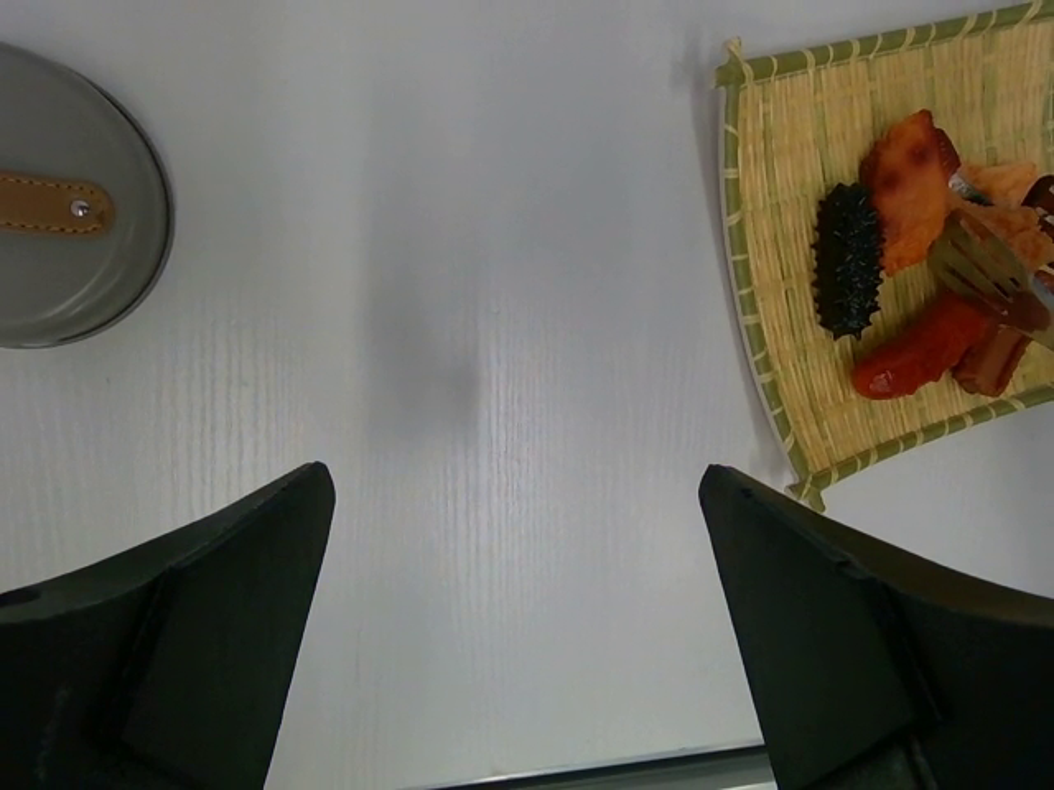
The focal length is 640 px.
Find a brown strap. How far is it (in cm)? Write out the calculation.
Location: (50, 206)
Edge pixels: (54, 234), (58, 180)
Size in pixels = √((58 - 54)² + (234 - 180)²) = 54 px
True size ≈ 1.9 cm
Depth = focal length · true size / size in pixels = 640 · 1.9 / 54 = 22.5 cm
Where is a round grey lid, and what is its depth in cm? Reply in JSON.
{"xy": [68, 287], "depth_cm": 23.2}
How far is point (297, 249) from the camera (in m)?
0.268
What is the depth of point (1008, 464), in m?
0.376
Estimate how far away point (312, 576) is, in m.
0.136
